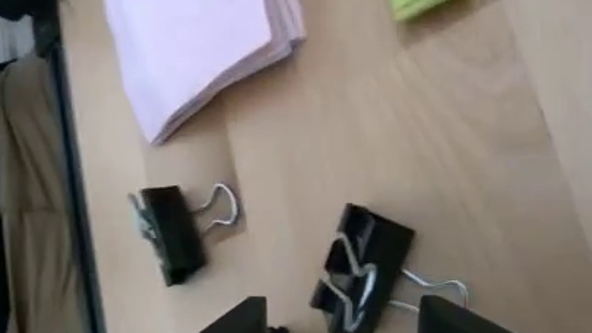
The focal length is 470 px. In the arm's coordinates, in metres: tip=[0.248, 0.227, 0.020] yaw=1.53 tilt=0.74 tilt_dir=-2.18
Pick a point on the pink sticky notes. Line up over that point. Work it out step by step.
Pink sticky notes: at (208, 32)
Going straight down, the gripper lands at: (392, 303)
Gap right in the picture ≈ -0.061 m
Gap up in the picture ≈ 0.087 m
Picture right, in the arm's axes = (cos(yaw), sin(yaw)) = (cos(1.53), sin(1.53)) = (0.041, 0.999)
Picture up, in the arm's axes = (-sin(yaw), cos(yaw)) = (-0.999, 0.041)
Move = gap right × picture right + gap up × picture up = -0.061 × (0.041, 0.999) + 0.087 × (-0.999, 0.041) = (-0.089, -0.057) m
New position = tip + move = (0.248, 0.227) + (-0.089, -0.057) = (0.159, 0.170) m
Length of the move = √((-0.089)² + (-0.057)²) = 0.106 m
Lined up to begin with (within 0.02 m)? 0.106 ≥ 0.02, so no
